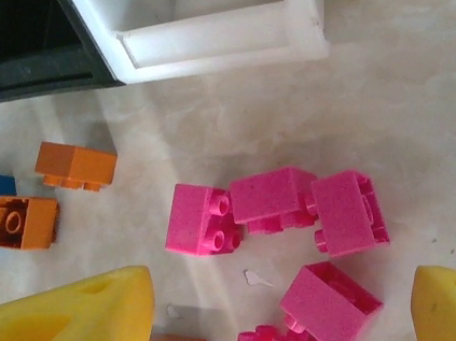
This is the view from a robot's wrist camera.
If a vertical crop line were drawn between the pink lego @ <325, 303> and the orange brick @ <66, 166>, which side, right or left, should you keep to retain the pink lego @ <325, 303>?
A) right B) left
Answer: A
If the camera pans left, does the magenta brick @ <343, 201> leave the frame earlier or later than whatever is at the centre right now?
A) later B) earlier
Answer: B
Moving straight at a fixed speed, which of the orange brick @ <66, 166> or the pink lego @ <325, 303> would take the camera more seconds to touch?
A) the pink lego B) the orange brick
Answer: B
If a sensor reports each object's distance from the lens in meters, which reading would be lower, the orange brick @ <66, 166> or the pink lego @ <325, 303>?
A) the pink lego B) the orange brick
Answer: A
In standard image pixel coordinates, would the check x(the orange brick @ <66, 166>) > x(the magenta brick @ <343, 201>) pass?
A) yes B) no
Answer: B
